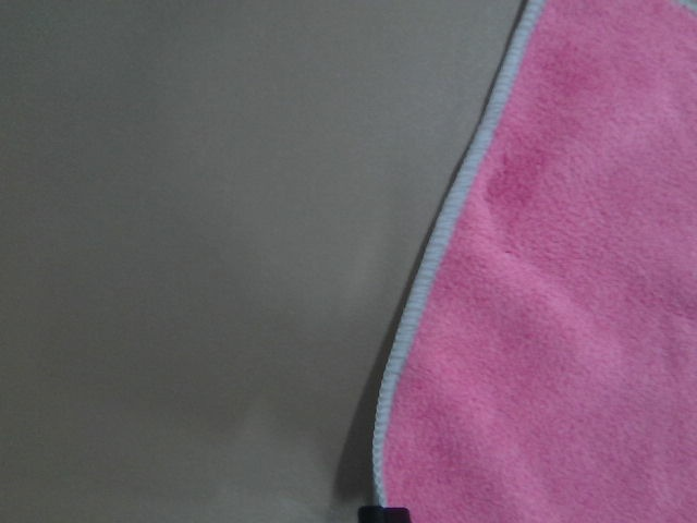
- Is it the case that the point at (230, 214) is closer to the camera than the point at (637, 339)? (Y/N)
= Y.
